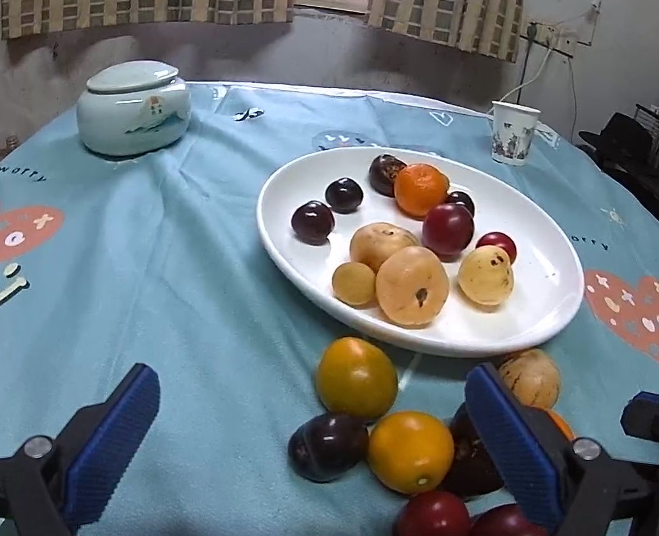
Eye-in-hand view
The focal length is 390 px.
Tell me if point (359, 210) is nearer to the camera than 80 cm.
Yes
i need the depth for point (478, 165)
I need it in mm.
The camera is 474 mm from point (478, 165).
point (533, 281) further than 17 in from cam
No
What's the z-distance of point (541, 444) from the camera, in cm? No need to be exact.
Its depth is about 7 cm.
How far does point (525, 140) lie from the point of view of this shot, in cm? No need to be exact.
Approximately 48 cm.
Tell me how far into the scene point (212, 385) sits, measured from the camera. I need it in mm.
It's roughly 185 mm from the lens.
